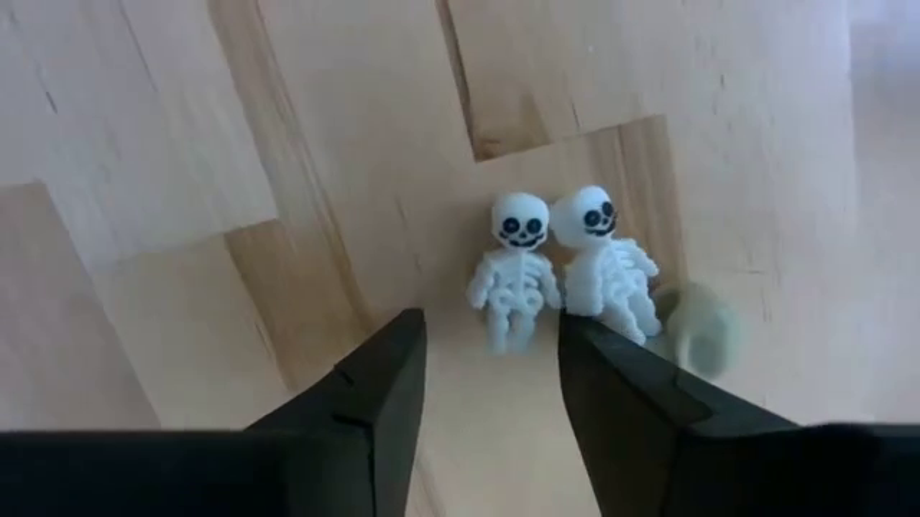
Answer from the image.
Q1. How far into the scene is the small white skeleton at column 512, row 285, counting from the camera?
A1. It's roughly 10.0 centimeters from the lens.

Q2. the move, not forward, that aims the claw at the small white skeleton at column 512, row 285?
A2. 0.1 centimeters right and 1.5 centimeters up should do it.

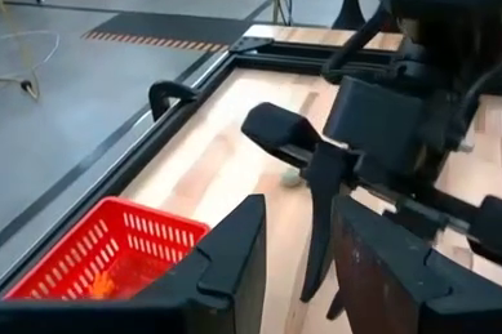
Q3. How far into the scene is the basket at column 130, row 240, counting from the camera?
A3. It's roughly 38.6 centimeters from the lens.

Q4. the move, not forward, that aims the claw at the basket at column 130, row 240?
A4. 13.2 centimeters left and 16.3 centimeters down should do it.

